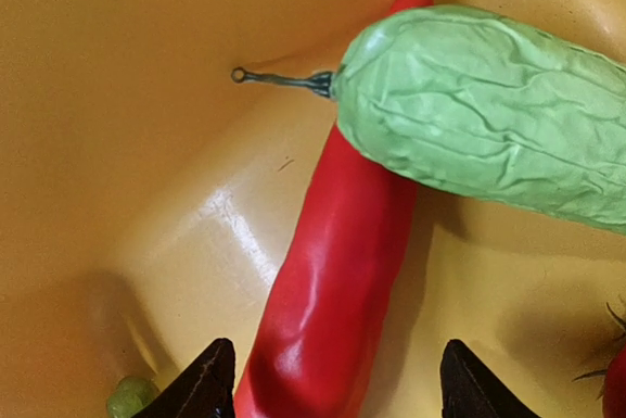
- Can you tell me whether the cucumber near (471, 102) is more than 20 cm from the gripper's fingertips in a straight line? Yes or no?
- no
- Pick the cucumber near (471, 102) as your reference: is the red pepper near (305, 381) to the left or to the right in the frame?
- left
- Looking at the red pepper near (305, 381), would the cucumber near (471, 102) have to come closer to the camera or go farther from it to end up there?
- farther
